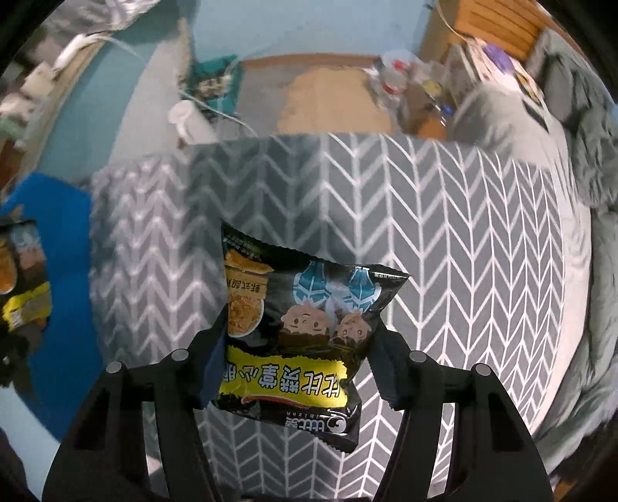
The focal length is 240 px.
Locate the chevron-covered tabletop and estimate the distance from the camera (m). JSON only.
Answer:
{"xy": [443, 232], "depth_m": 0.157}

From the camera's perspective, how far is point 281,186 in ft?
0.567

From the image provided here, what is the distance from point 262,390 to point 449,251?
158mm

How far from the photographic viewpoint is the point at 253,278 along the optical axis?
0.094 metres

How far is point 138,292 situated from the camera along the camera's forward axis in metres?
0.178

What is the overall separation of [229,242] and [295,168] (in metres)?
0.098

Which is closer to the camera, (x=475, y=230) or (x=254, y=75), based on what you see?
(x=475, y=230)

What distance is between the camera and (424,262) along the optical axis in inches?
6.17

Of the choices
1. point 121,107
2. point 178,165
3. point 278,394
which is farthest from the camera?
point 121,107

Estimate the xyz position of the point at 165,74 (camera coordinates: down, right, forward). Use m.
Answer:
(-0.758, -0.577, 0.696)

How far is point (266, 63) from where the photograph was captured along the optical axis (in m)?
0.938

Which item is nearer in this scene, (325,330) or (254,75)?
(325,330)

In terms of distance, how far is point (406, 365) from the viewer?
2.78 inches

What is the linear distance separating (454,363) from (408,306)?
69 millimetres

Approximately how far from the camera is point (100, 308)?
183 mm

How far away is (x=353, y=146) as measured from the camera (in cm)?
17.0

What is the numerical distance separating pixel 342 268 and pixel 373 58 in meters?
1.296

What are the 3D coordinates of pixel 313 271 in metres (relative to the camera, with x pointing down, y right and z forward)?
(0.008, 0.006, 0.093)
